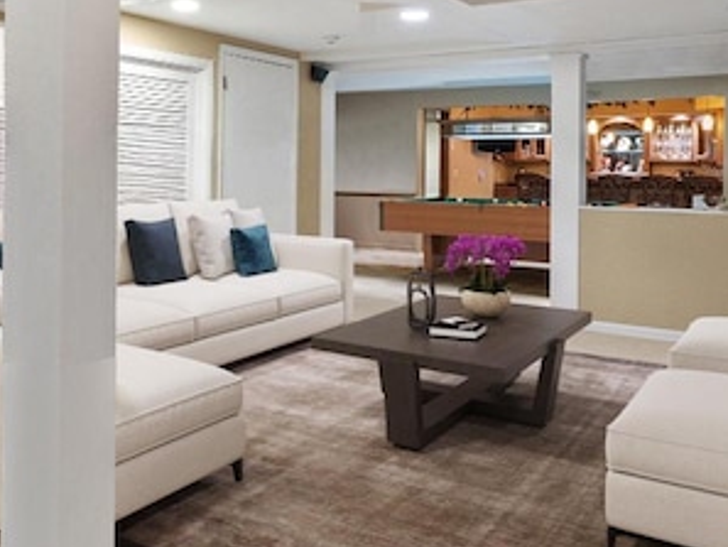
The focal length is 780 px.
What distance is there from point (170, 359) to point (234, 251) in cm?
247

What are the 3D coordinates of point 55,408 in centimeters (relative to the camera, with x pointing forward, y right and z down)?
(197, -79, 34)

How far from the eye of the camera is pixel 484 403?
4.16m

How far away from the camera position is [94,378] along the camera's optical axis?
204 centimetres

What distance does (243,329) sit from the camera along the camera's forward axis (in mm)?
4705

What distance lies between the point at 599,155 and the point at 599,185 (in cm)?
55

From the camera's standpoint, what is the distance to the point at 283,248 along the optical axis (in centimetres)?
584

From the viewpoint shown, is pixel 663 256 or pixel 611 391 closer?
pixel 611 391

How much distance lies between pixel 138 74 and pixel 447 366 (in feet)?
11.2

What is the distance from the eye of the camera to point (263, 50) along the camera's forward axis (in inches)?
265

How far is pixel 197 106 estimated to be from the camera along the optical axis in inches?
240

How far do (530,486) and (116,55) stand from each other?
229 centimetres

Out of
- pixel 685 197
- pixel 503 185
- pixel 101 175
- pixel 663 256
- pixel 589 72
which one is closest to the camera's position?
pixel 101 175

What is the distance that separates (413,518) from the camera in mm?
2930

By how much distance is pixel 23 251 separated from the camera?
198 cm

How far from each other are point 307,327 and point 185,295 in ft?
3.45

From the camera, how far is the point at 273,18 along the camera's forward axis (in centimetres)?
548

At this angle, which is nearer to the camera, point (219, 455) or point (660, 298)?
point (219, 455)

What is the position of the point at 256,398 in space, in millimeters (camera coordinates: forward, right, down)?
(4263, -594, 652)

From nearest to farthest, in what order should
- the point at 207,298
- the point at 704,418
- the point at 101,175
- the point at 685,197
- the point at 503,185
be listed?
1. the point at 101,175
2. the point at 704,418
3. the point at 207,298
4. the point at 685,197
5. the point at 503,185

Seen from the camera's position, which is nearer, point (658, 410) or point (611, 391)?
point (658, 410)

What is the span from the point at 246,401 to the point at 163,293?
0.89 metres

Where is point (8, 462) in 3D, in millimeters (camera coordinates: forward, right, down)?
(2083, -960, 502)
